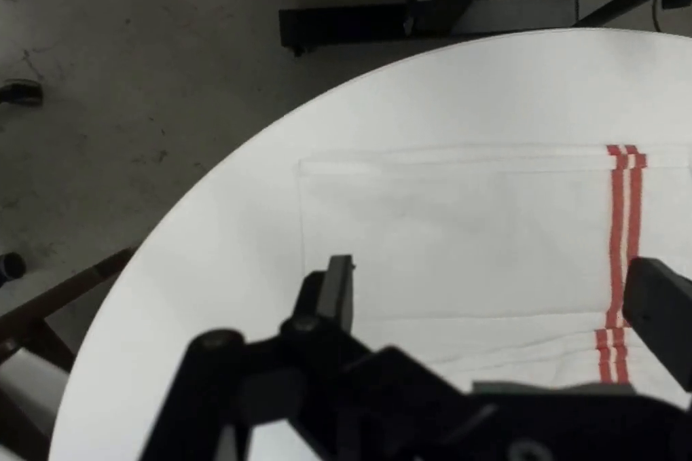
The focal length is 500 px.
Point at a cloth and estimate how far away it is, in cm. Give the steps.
Pixel: (493, 234)
Edge pixels: (509, 380), (512, 146)
Span in pixels = √((512 - 509)² + (380 - 146)²) = 234 px
Real span ≈ 19.8 cm
Distance = focal length · real span / span in pixels = 500 · 19.8 / 234 = 42.3 cm
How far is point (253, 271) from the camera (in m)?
0.400
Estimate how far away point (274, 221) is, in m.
0.395
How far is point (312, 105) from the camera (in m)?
0.383
